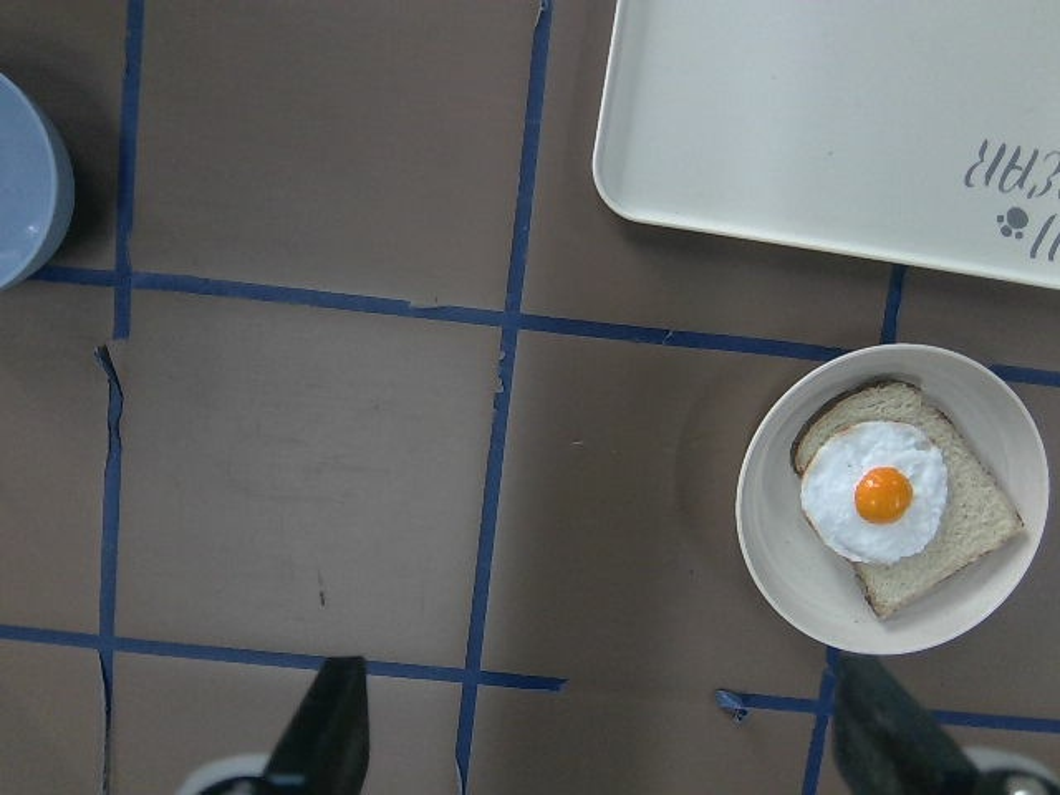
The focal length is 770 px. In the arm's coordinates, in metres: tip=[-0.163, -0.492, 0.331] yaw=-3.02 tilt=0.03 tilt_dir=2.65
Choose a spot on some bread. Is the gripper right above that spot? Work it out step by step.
Bread: pixel (981, 520)
Going straight down, the gripper lands at: (541, 425)
Offset right in the image ≈ 0.279 m
Offset up in the image ≈ -0.062 m
Image right, in the arm's axes = (cos(yaw), sin(yaw)) = (cos(-3.02), sin(-3.02)) = (-0.993, -0.121)
Image up, in the arm's axes = (-sin(yaw), cos(yaw)) = (0.121, -0.993)
Move = offset right × image right + offset up × image up = 0.279 × (-0.993, -0.121) + (-0.062) × (0.121, -0.993) = (-0.285, 0.028) m
New position = tip + move = (-0.163, -0.492) + (-0.285, 0.028) = (-0.448, -0.464) m
Length of the move = √((-0.285)² + 0.028²) = 0.286 m
Lined up (within 0.02 m)? 0.286 ≥ 0.02, so no
